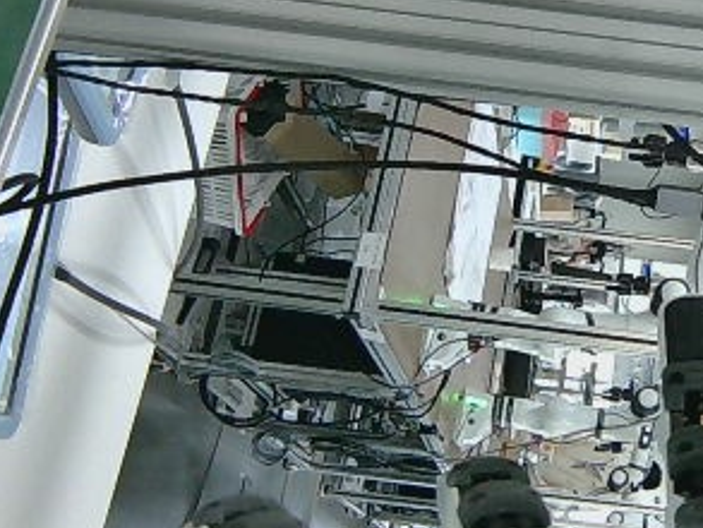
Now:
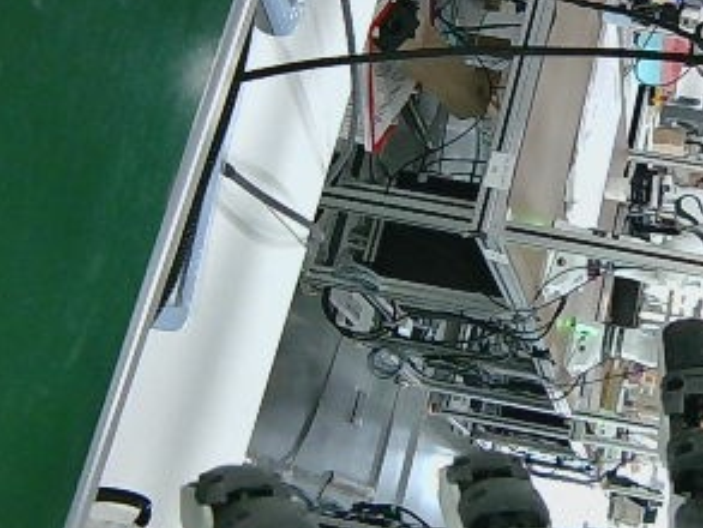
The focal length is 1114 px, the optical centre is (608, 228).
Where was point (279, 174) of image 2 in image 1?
[121, 272]
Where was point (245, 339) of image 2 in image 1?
[90, 440]
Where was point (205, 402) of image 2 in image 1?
[46, 506]
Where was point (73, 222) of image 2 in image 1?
out of view
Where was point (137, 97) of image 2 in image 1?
out of view
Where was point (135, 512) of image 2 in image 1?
out of view
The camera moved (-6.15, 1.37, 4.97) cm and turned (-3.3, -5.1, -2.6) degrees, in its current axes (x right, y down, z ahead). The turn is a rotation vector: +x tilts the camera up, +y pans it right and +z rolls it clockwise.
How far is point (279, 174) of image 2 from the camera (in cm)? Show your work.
Same point in image 1: (121, 272)
Lens distortion: small
Without the rotation = (121, 272) rotated by (3.3, 5.1, 2.6) degrees = (235, 188)
Shift in x = 235 - 279 = -44 px
Pixels from centre = 235 - 608 = -373 px
Depth = (focal length · move right - pixels from centre · move ahead) / shift = (1114 · (-6.15) - (-373) · 4.97) / (-44) = (-6851.1 - (-1853.81)) / (-44) = -4997.29 / (-44) = 113.6 cm
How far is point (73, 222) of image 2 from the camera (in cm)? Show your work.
Same point in image 1: out of view, so can't triangulate
Depth ≈ 27.1 cm
